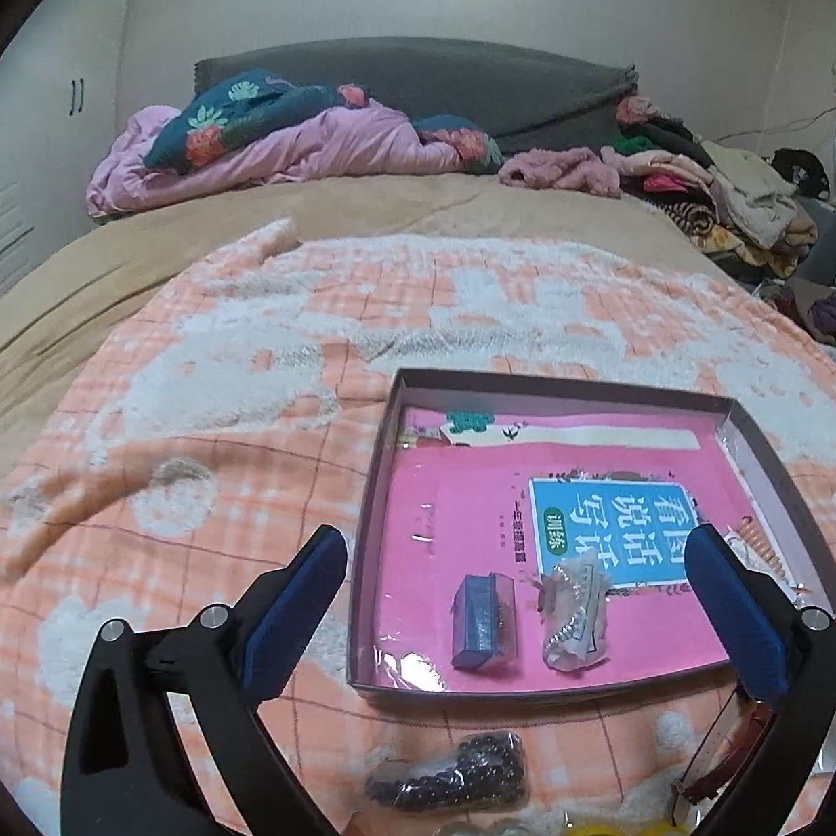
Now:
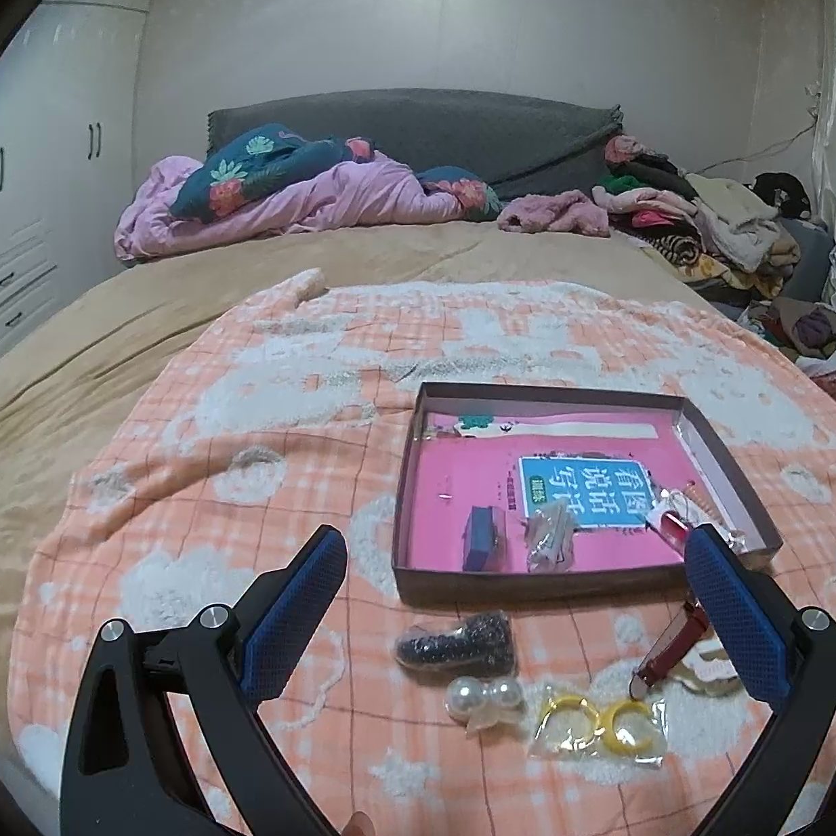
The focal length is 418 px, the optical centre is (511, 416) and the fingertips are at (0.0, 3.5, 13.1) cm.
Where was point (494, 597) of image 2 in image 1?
[498, 708]
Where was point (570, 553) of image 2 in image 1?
[603, 640]
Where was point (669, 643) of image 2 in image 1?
[721, 746]
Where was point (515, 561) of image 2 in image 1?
[527, 646]
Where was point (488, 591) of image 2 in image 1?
[490, 703]
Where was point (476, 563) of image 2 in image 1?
[472, 661]
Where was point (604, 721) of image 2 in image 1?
out of view
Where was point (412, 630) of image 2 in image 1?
[383, 749]
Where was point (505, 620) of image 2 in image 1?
[513, 747]
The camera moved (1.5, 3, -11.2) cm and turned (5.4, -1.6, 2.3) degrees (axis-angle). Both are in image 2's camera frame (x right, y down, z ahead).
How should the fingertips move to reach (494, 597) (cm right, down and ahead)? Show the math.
Same point in image 1: (498, 708)
Lens distortion: too large to triangulate
Estimated depth ≈ 26.2 cm
Right of the camera ≈ -1.1 cm
Down from the camera ≈ 12.2 cm
From the fingertips = (right, down, depth) − fingertips = (-1.1, 12.2, 26.2) − (0.0, 3.5, 13.1) = (-1.1, 8.7, 13.1) cm
Between the fingers? no
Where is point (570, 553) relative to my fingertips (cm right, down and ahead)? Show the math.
Same point in image 1: (603, 640)
Lens distortion: too large to triangulate
Estimated depth ≈ 28.9 cm
Right of the camera ≈ 4.2 cm
Down from the camera ≈ 9.9 cm
From the fingertips = (right, down, depth) − fingertips = (4.2, 9.9, 28.9) − (0.0, 3.5, 13.1) = (4.2, 6.4, 15.8) cm
Between the fingers? no
